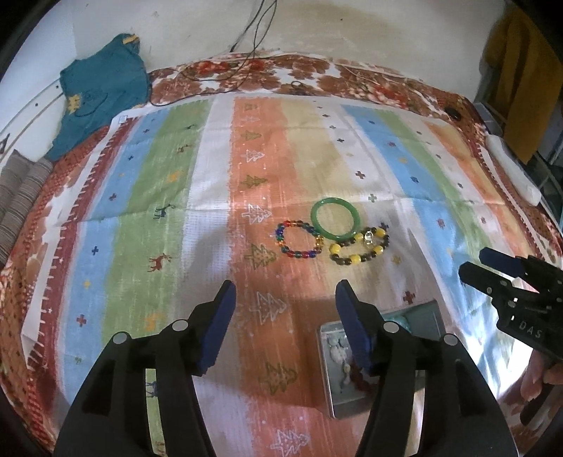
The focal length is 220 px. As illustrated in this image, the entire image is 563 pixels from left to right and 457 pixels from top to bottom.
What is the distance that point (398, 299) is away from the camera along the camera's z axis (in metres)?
0.254

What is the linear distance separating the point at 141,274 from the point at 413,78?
1260 millimetres

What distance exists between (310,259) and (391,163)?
0.979ft

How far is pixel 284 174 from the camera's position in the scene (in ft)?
1.178

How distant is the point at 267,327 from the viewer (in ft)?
0.725

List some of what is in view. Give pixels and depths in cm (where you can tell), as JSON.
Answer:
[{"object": "open metal tin", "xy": [338, 387], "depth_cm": 18.7}, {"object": "teal garment", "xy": [102, 95]}, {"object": "floral bedspread", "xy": [317, 74], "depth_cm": 64.0}, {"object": "green bangle", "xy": [334, 221]}, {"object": "yellow-and-dark bead bracelet", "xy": [360, 249]}, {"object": "multicoloured bead bracelet", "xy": [299, 240]}]

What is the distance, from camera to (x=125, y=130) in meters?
0.430

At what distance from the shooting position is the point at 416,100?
656mm

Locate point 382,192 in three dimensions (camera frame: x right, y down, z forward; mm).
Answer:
(174, -71, 355)

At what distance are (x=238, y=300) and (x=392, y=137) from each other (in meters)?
0.533

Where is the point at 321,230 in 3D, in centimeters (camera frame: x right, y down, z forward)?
(5.1, -0.2, 30.3)

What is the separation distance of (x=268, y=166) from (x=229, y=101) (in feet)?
0.983

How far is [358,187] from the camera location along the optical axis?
13.92 inches

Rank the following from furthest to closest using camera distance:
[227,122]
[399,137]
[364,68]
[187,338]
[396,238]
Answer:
[364,68] → [399,137] → [227,122] → [396,238] → [187,338]

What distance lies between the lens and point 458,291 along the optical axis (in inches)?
10.23

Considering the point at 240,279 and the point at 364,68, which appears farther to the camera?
the point at 364,68

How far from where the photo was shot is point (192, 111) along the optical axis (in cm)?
46.2

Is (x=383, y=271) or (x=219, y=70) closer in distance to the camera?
(x=383, y=271)
